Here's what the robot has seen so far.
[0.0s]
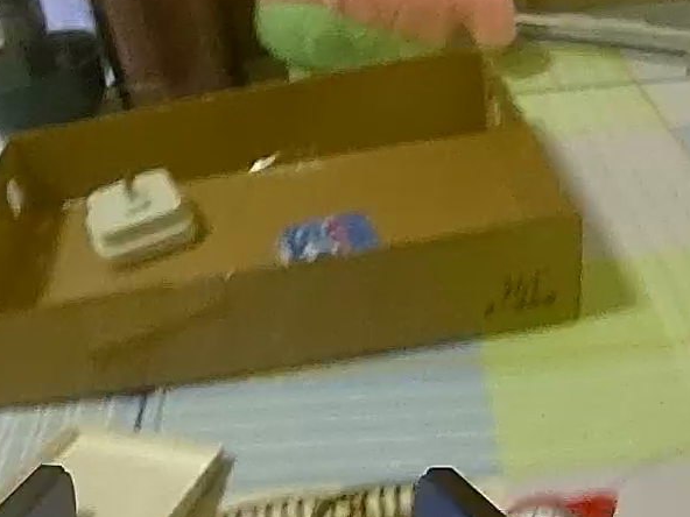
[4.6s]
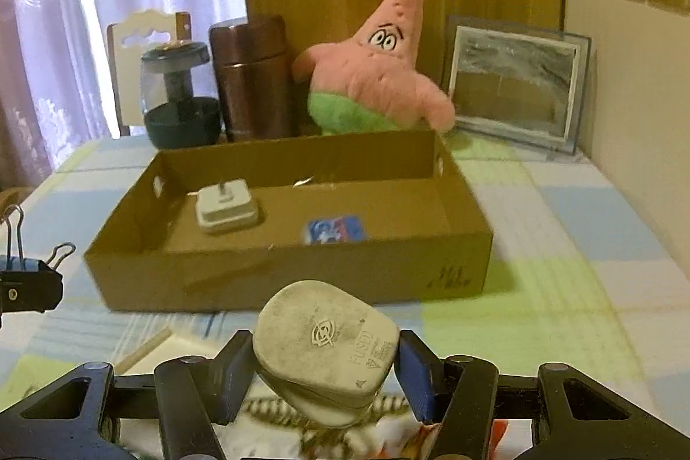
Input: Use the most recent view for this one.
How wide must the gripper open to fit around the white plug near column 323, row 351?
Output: 4.3 centimetres
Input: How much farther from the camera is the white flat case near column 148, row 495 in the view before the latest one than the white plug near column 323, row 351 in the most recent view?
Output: 25.1 centimetres
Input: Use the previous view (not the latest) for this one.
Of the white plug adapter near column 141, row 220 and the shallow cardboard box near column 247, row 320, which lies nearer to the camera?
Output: the shallow cardboard box
